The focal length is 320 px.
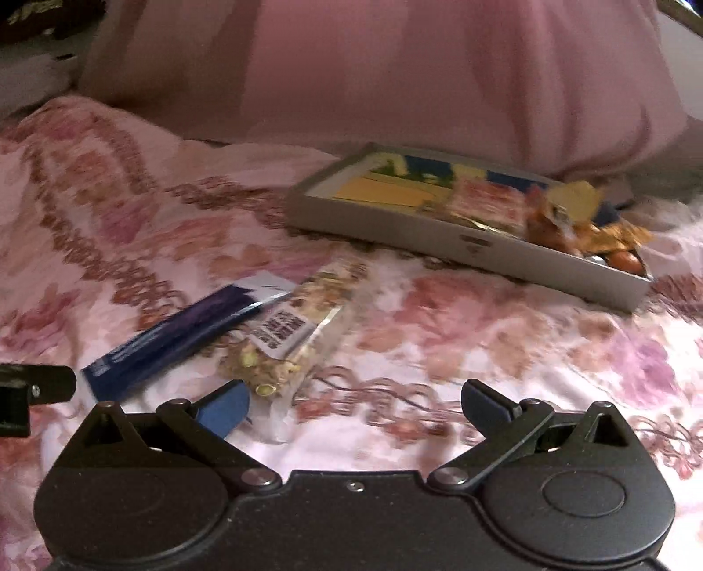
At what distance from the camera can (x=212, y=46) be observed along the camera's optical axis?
21.95 inches

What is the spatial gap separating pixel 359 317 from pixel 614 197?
515 mm

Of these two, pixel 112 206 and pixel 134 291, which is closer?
pixel 134 291

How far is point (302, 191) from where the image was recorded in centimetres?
32.5

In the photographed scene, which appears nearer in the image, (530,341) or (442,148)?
(530,341)

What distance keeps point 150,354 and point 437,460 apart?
0.167m

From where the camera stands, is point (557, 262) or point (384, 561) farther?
point (557, 262)

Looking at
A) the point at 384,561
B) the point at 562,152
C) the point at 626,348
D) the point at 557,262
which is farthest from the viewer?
the point at 562,152

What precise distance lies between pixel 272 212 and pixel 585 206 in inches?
15.76

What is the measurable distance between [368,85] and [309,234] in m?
0.420

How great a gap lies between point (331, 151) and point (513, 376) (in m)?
0.492

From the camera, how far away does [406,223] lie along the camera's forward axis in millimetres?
264

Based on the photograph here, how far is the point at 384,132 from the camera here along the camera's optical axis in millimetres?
551

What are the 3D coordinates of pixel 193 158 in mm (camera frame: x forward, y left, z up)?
(477, 277, 249)

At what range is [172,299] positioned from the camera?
231 mm

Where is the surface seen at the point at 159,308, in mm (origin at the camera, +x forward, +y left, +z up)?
(222, 151, -3)

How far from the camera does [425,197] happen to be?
0.377m

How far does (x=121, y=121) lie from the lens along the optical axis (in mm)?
428

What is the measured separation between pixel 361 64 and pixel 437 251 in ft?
1.613

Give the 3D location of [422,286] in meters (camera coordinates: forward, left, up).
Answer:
(0.249, -0.052, 0.013)

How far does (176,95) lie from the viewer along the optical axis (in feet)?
2.133

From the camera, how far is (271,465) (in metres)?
0.130

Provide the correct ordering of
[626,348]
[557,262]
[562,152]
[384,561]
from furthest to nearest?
[562,152], [557,262], [626,348], [384,561]
